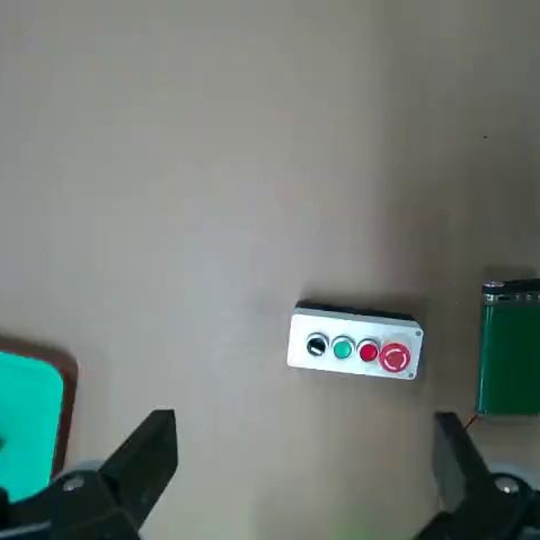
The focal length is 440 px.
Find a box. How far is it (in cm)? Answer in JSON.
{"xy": [355, 343], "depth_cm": 55.9}
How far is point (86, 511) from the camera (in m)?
0.087
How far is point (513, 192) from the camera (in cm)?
59.6
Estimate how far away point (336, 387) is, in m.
0.645
